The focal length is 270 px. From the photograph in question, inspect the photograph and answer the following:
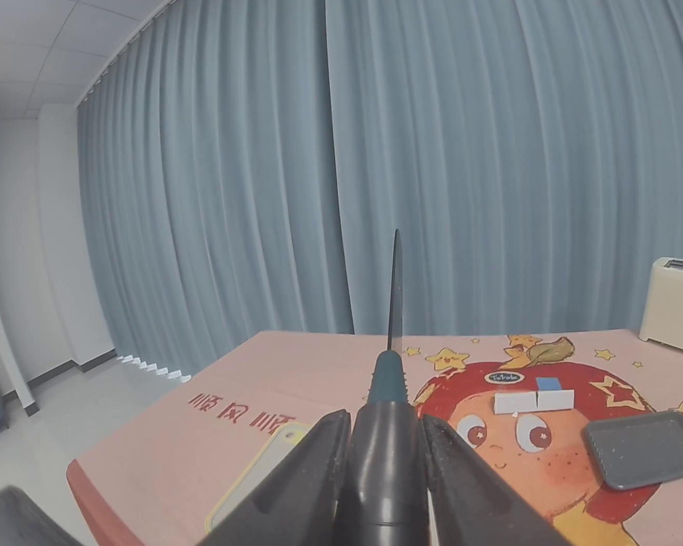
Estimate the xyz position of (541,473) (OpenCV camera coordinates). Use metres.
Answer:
(0.210, 0.223, 0.200)

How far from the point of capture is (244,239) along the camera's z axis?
1454 mm

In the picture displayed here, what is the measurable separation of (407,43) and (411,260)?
907 mm

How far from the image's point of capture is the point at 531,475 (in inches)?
7.97

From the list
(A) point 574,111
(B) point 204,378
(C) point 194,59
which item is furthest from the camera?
(C) point 194,59

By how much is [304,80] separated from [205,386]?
47.27 inches

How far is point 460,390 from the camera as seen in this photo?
38.3 centimetres

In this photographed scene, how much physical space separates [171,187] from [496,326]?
1.991 meters

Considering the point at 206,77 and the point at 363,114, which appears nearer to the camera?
the point at 363,114

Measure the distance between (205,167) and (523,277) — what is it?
169.2 centimetres

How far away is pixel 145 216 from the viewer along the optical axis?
176.7cm

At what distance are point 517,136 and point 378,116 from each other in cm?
53.8

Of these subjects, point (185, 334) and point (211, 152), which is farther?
point (185, 334)

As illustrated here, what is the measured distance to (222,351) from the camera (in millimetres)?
1732

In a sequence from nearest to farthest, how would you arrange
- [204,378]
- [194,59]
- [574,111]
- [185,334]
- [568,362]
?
[568,362] < [204,378] < [574,111] < [194,59] < [185,334]

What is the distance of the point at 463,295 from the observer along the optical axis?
1024mm

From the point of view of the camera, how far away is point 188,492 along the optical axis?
263 mm

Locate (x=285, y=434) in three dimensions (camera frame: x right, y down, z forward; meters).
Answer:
(-0.088, 0.231, 0.356)

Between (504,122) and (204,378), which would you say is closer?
(204,378)

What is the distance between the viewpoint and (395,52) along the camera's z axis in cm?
90.1

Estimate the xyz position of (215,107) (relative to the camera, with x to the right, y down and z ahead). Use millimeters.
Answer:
(-690, -866, 1267)

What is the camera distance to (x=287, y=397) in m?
0.452

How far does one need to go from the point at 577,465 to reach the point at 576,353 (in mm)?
271
